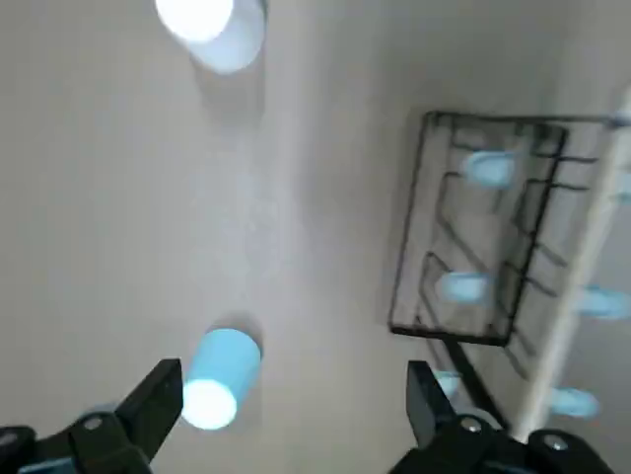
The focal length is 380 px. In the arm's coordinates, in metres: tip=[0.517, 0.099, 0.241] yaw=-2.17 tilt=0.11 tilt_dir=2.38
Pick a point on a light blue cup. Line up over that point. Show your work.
Light blue cup: at (224, 369)
Where the gripper would land: (317, 235)
Error right in the image ≈ -0.088 m
Error up in the image ≈ -0.118 m
Image right, in the arm's axes = (cos(yaw), sin(yaw)) = (cos(-2.17), sin(-2.17)) = (-0.564, -0.826)
Image up, in the arm's axes = (-sin(yaw), cos(yaw)) = (0.826, -0.564)
Move = error right * image right + error up * image up = -0.088 * (-0.564, -0.826) + (-0.118) * (0.826, -0.564) = (-0.048, 0.139) m
Goal = tip + move = (0.517, 0.099) + (-0.048, 0.139) = (0.469, 0.238) m
Length of the move = sqrt((-0.048)^2 + 0.139^2) = 0.147 m
Lined up before moving (within 0.02 m)? 0.147 >= 0.02, so no
